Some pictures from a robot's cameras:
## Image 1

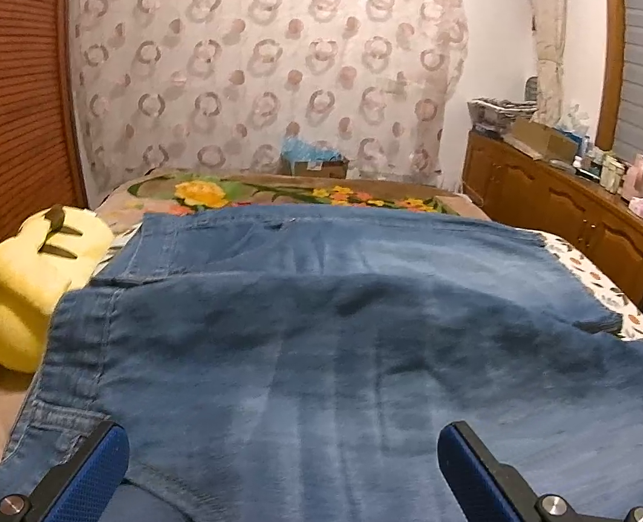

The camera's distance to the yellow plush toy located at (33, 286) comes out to 17.1 in.
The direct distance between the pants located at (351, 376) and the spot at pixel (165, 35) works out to 83.0 in.
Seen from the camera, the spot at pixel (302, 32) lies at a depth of 70.1 in.
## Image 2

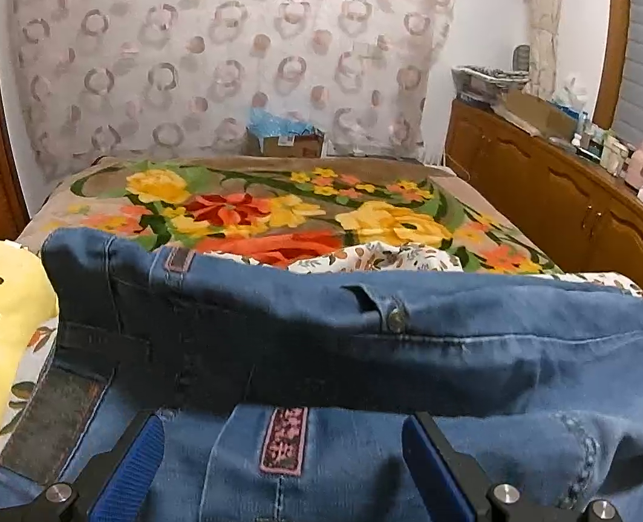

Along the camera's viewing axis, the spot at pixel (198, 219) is 34.8 in out.
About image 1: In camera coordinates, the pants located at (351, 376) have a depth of 8.3 in.
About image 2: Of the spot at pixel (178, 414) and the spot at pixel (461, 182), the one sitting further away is the spot at pixel (461, 182).
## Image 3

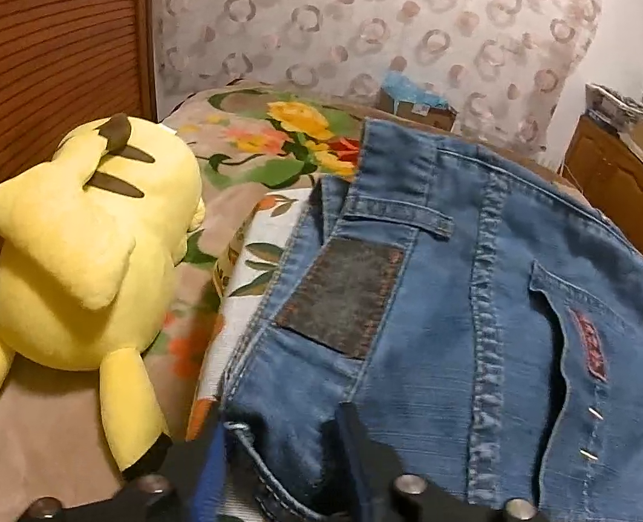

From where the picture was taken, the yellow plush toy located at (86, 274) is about 11.0 in away.
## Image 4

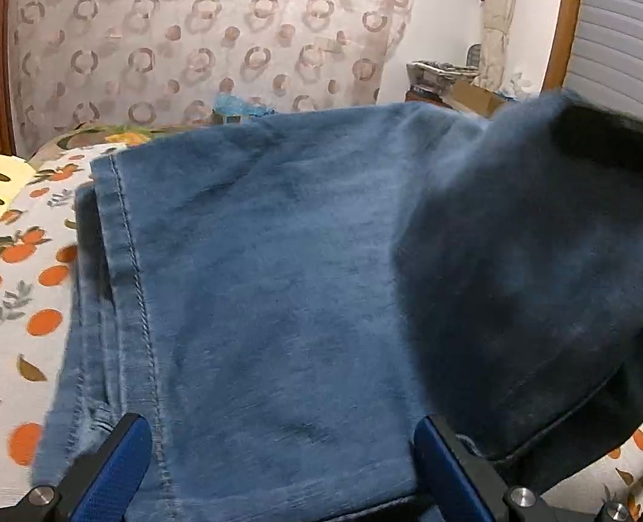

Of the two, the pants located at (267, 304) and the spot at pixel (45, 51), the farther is the spot at pixel (45, 51).
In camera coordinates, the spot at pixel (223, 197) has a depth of 6.7 in.
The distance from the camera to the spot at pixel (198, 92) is 72.0 in.
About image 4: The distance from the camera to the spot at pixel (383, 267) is 6.2 in.
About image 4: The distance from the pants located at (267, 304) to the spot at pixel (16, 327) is 5.3 in.
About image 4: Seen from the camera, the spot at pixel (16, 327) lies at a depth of 5.6 in.
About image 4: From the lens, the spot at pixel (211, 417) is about 4.2 in away.
